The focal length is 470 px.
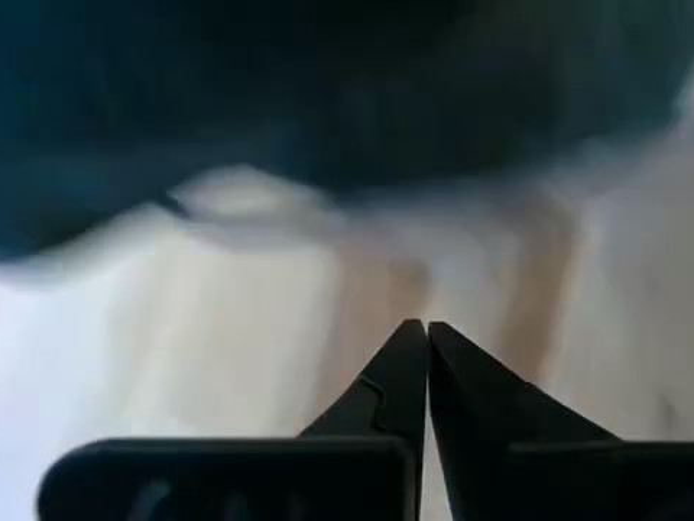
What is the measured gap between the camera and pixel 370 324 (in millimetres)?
183

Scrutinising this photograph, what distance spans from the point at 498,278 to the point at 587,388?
1.93 inches

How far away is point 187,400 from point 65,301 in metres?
0.082

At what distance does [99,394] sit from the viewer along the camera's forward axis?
21.7 cm

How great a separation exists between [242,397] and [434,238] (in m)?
0.101

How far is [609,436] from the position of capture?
5.7cm

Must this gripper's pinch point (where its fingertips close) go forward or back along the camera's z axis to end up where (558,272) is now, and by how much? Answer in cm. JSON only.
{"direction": "forward", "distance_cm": 5.7}

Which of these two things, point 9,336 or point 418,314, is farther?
point 9,336

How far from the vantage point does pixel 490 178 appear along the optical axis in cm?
17.4

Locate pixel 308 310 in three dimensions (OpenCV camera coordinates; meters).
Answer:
(-0.015, 0.020, 0.192)

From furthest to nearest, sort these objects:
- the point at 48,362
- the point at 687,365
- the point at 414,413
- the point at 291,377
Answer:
the point at 48,362 > the point at 291,377 > the point at 687,365 > the point at 414,413

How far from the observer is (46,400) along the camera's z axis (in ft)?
0.739

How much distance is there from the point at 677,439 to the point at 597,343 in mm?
38

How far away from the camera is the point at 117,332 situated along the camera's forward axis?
0.721 feet

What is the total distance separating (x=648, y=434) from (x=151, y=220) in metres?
0.220

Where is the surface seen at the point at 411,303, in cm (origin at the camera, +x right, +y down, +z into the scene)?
(2.5, 1.7, 18.0)

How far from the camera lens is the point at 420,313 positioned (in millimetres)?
178

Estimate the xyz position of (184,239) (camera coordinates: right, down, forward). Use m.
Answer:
(-0.073, -0.009, 0.218)

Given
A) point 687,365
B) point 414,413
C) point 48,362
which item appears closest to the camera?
point 414,413

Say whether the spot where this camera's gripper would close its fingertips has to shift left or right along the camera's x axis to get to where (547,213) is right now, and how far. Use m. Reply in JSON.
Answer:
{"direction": "right", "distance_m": 0.055}

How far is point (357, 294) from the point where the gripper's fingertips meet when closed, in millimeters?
81

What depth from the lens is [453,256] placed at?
17.8 centimetres

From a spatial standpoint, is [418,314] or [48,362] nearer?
[418,314]

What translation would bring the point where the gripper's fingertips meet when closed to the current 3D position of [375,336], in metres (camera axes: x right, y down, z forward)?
(-0.009, 0.009, 0.074)

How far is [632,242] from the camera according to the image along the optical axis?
0.519 feet

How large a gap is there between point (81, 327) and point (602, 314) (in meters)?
0.224
